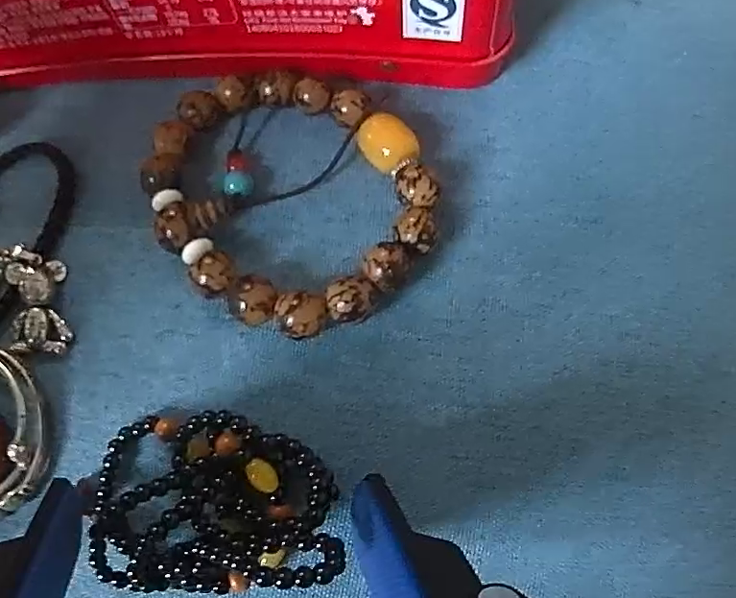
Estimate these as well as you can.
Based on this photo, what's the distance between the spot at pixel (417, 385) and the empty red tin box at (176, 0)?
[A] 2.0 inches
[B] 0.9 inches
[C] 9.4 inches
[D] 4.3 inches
D
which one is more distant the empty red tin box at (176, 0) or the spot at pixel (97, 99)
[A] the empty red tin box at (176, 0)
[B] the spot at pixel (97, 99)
B
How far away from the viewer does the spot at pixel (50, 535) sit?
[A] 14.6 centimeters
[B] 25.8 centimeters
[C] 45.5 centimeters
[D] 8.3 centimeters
D
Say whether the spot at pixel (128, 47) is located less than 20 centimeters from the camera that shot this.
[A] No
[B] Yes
B
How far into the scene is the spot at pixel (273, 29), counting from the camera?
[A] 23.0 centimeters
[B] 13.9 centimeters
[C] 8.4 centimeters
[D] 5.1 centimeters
B
